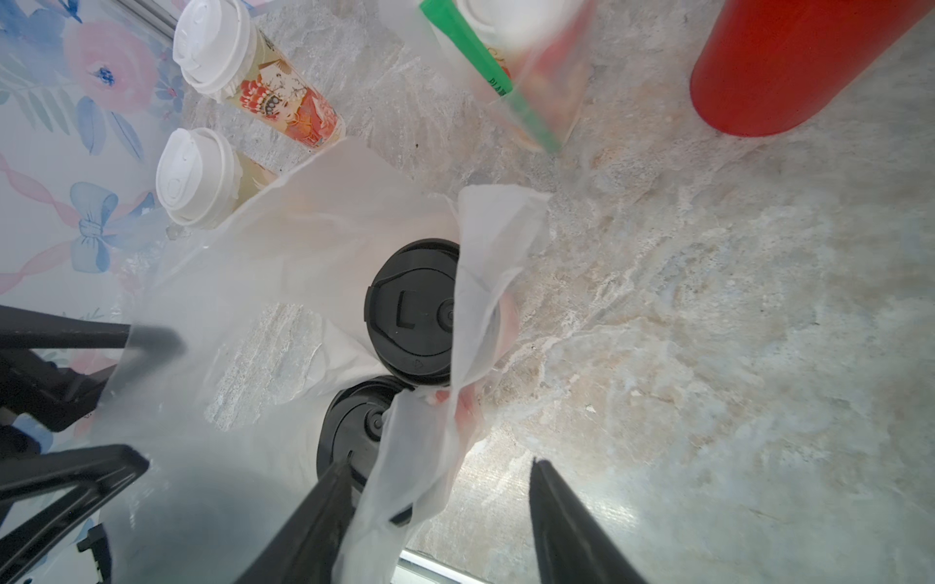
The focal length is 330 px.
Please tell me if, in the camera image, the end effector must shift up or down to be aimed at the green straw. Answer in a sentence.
It's up.
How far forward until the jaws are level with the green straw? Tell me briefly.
150 millimetres forward.
